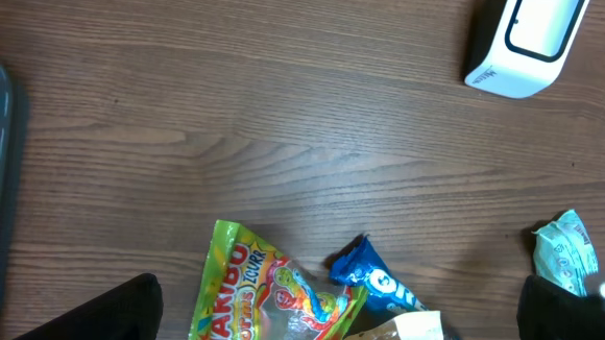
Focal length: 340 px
> Give the horizontal offset in the image from the fingertips to the teal packet.
26.3 cm right
> Give the horizontal offset in the image from the fingertips to the white barcode scanner at pixel (529, 18).
20.2 cm right
> Give the horizontal offset in the image from the fingertips to the blue Oreo pack.
2.6 cm right
